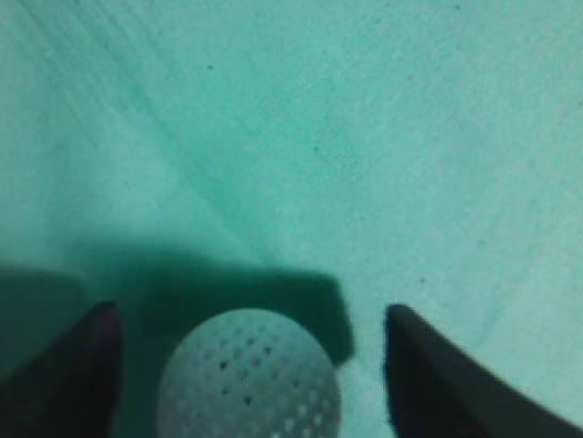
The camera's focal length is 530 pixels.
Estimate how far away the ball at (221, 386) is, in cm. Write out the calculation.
Physical size ≈ 4.2 cm
Endpoints: (159, 386), (337, 386)
Apparent size = 337 - 159 = 178 px
Distance from the camera = focal length · physical size / apparent size = 530 · 4.2 / 178 = 12.5 cm
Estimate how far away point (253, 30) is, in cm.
15.2
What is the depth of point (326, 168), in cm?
15.2
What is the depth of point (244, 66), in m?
0.152
